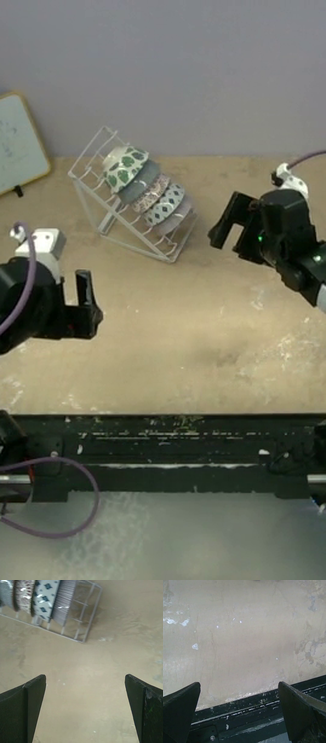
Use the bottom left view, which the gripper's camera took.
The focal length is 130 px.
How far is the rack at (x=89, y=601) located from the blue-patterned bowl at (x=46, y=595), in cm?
16
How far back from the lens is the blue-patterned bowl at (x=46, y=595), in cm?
26
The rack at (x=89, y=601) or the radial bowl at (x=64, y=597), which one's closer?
radial bowl
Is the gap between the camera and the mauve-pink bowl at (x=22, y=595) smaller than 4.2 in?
Nope.
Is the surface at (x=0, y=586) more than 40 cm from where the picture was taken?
Nope.
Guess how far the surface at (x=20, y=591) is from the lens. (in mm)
258
